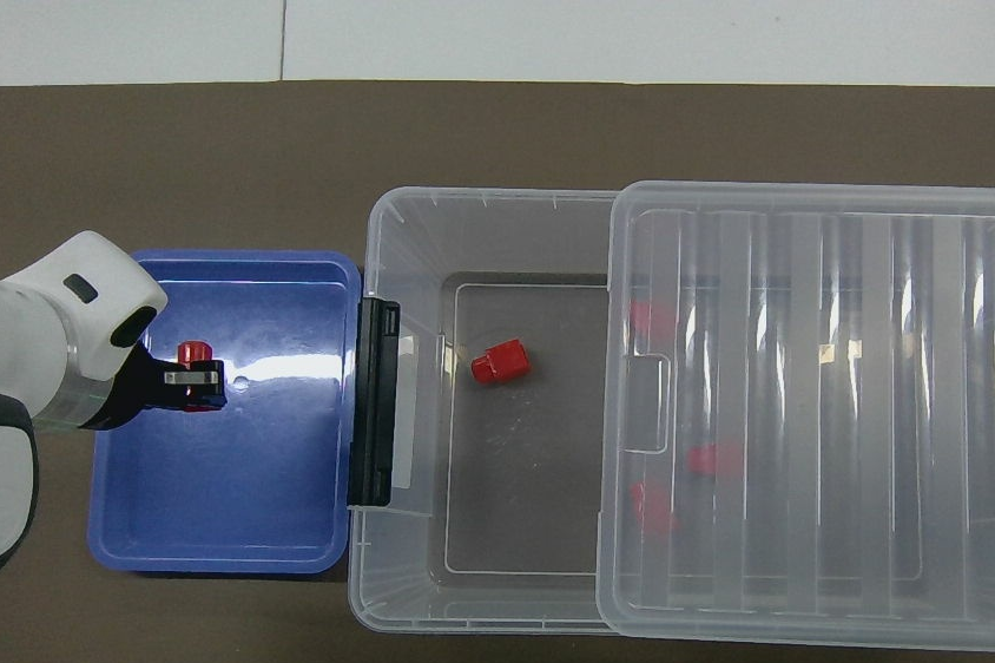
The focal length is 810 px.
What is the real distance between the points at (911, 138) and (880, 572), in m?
0.50
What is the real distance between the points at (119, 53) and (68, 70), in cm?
5.9
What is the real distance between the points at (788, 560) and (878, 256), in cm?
27.3
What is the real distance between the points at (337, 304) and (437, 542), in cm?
27.2
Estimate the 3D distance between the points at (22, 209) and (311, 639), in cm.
57.1
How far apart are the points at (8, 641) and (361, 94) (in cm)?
68.4
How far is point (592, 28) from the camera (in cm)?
91.2
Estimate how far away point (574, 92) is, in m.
0.90
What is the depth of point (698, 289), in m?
0.83
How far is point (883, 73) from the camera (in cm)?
90.4
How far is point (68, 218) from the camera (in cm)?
88.4
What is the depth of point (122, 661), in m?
0.83
